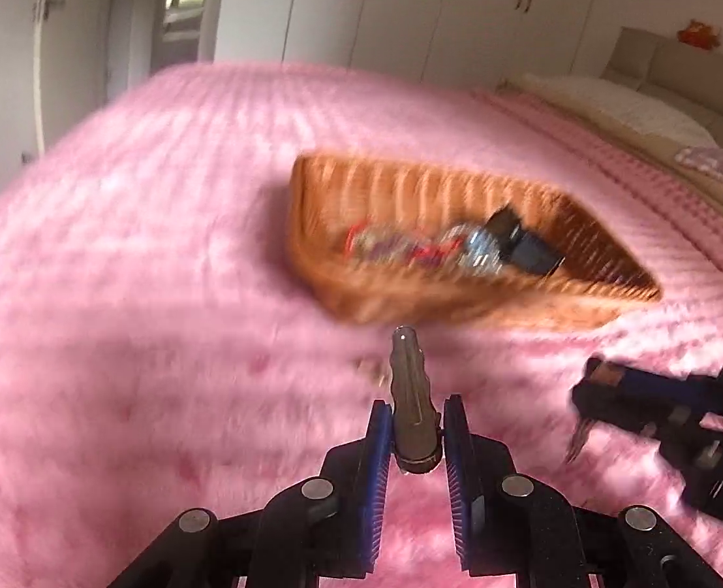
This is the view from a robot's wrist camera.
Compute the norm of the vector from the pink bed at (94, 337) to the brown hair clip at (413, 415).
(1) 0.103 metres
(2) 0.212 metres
2
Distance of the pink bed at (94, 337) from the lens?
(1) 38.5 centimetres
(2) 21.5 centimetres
2
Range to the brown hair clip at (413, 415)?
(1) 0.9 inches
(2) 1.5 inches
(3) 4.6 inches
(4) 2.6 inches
3
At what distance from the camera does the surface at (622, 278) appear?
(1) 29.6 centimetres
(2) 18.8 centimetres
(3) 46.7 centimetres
1
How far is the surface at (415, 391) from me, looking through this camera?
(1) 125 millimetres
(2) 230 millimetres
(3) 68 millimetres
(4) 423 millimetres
1
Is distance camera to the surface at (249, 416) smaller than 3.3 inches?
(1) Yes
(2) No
2
